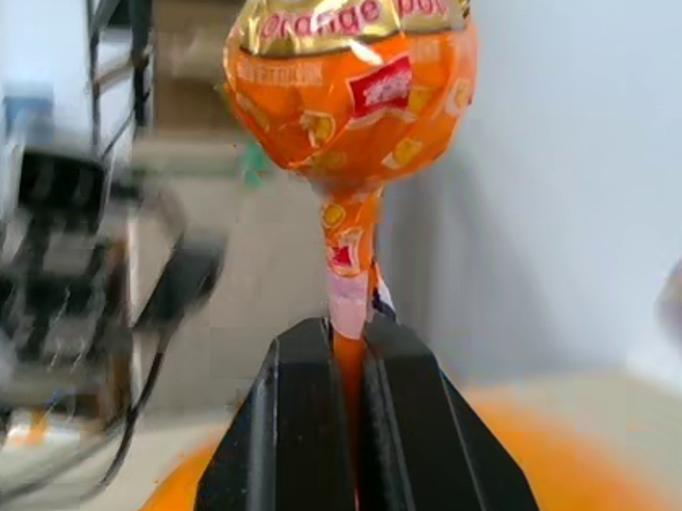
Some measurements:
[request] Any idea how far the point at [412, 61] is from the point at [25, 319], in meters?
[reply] 0.259 meters.
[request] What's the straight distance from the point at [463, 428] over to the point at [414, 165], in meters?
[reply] 0.035 meters.
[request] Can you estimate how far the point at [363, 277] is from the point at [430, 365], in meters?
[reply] 0.015 meters.
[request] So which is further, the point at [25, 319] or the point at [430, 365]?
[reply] The point at [25, 319].
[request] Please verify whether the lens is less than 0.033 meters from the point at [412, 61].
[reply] No.
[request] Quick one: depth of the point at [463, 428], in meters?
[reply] 0.068 meters.
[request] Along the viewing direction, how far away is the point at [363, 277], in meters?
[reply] 0.086 meters.
